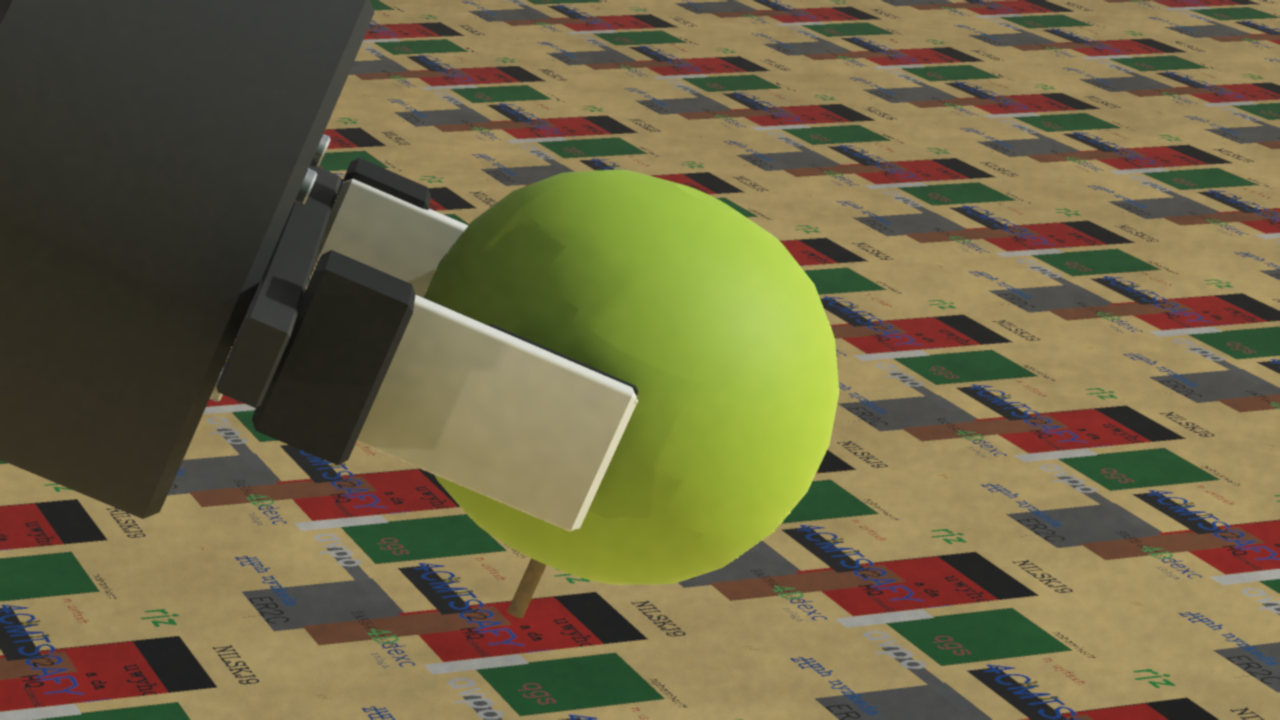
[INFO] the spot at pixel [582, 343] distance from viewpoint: 46.0 centimeters
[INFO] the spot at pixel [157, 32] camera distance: 44.8 centimeters
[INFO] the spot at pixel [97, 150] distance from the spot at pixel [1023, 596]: 92.0 centimeters
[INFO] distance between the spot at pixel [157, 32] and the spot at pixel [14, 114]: 2.2 centimeters
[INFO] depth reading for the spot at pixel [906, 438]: 152.2 centimeters
